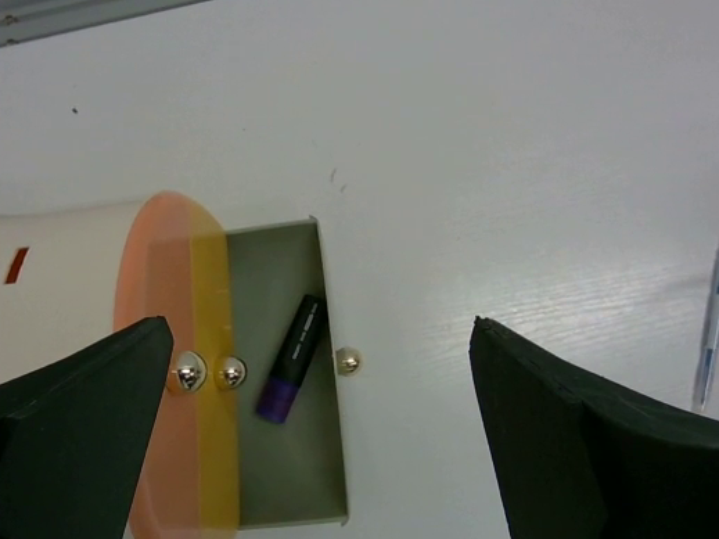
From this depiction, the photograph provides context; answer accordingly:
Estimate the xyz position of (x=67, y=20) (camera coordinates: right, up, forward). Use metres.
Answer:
(-0.313, 0.267, 0.561)

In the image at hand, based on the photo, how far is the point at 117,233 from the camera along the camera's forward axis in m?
0.263

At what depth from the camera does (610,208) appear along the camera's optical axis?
19.60 inches

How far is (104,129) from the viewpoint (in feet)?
1.736

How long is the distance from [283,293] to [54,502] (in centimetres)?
31.5

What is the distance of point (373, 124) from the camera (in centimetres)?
52.0

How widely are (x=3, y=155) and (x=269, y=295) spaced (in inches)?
13.54

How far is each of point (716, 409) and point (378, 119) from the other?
0.388 meters

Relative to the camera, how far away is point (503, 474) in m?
0.122

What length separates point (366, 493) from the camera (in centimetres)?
46.1

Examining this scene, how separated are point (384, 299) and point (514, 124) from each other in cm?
20.8

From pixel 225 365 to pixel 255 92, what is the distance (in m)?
0.302

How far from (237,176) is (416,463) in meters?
0.307

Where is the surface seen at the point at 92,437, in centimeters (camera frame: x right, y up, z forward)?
(-5.2, -3.3, 10.4)

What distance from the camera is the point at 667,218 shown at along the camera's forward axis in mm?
495

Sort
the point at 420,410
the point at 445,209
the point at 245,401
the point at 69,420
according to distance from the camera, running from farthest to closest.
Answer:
the point at 445,209
the point at 420,410
the point at 245,401
the point at 69,420

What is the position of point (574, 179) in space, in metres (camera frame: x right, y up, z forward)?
(0.197, 0.083, 0.504)

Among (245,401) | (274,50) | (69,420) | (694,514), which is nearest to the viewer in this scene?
(694,514)

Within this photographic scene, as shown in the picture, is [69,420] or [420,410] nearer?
[69,420]

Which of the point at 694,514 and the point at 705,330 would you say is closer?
the point at 694,514

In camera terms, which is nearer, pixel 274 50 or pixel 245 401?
pixel 245 401

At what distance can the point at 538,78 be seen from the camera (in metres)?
0.524

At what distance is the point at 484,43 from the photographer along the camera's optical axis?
0.532 meters
